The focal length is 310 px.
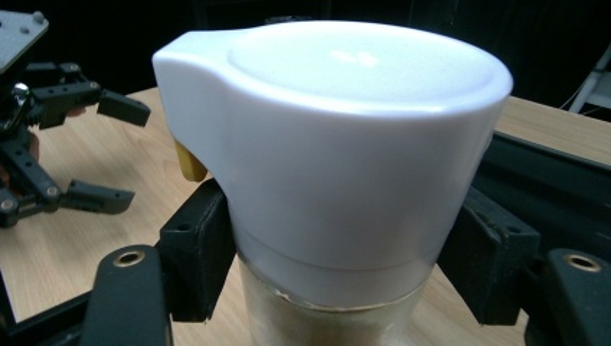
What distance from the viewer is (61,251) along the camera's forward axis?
0.702 feet

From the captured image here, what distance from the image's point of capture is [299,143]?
4.8 cm

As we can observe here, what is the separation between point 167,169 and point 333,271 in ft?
0.876

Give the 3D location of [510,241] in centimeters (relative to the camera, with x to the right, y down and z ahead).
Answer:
(4.2, 1.4, 6.3)

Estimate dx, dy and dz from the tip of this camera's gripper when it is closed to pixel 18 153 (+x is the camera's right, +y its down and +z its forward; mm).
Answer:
(-183, -21, 76)

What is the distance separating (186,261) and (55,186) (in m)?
0.171

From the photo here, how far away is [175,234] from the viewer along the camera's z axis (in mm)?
64

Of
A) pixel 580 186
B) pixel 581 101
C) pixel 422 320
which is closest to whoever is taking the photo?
pixel 422 320

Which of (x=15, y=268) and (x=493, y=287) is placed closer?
(x=493, y=287)

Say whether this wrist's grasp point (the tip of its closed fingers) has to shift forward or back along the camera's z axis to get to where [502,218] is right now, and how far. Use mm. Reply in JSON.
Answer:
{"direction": "back", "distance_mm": 43}

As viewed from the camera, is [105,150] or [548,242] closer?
[548,242]

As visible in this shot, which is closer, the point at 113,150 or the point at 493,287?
the point at 493,287

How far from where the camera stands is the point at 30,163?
0.615ft

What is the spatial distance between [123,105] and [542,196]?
35.7cm

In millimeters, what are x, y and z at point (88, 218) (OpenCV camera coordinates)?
(-166, 34, 239)

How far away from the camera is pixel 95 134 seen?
34.4cm

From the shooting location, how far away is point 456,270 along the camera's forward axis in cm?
7.9

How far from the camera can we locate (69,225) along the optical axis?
23.3 centimetres

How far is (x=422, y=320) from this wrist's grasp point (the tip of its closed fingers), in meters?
0.098

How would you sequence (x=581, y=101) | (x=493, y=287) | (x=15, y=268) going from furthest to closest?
(x=581, y=101) > (x=15, y=268) > (x=493, y=287)

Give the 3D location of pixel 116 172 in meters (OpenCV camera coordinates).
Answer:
(-0.175, -0.002, 0.289)

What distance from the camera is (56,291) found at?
190 millimetres

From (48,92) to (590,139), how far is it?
517 millimetres

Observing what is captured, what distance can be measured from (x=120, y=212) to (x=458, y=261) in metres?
0.211

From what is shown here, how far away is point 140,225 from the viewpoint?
9.27 inches

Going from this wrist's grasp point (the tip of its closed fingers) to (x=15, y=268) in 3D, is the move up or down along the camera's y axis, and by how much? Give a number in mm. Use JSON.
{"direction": "down", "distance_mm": 53}

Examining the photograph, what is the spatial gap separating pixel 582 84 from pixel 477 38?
0.560 metres
